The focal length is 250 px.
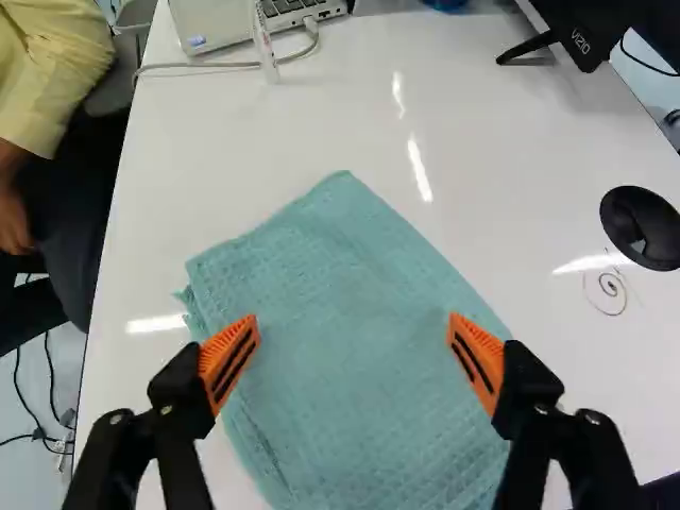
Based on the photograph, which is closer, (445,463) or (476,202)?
(445,463)

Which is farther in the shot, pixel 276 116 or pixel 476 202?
pixel 276 116

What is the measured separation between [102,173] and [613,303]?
761mm

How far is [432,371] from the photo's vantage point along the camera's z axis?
181mm

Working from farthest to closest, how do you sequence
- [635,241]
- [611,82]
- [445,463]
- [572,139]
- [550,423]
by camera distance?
[611,82]
[572,139]
[635,241]
[445,463]
[550,423]

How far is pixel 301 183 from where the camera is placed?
0.249 m

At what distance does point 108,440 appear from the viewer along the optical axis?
0.093 m

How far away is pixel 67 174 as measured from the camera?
438 millimetres

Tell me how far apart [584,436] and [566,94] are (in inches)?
14.71

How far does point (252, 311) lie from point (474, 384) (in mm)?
158

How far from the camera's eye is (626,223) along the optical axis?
0.232 m

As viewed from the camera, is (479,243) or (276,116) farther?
(276,116)

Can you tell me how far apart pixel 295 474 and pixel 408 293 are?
143 mm

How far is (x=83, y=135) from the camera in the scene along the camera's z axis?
0.449 m

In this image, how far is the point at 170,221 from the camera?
23.4cm

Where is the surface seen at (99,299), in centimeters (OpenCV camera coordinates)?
(-20.8, 2.9, 20.8)

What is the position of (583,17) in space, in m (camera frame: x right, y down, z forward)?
(0.232, -0.244, 0.236)

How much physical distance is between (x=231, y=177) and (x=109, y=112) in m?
0.339

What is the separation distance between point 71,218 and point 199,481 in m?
0.581

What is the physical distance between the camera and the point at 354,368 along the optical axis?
0.184 meters

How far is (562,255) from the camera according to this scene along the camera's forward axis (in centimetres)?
22.4

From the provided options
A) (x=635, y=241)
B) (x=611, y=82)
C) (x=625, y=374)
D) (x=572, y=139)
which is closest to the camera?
(x=625, y=374)

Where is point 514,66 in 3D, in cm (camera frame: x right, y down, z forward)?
(20.6, -24.6, 31.0)
